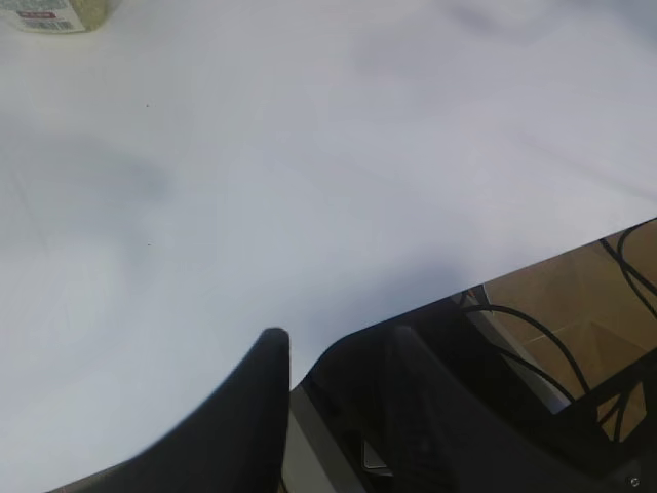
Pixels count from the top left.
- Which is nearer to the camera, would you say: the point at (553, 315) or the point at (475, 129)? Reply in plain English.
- The point at (475, 129) is closest.
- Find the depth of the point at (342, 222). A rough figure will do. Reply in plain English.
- 36 cm or so.
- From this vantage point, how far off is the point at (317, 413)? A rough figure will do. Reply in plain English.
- Somewhere near 79 cm.
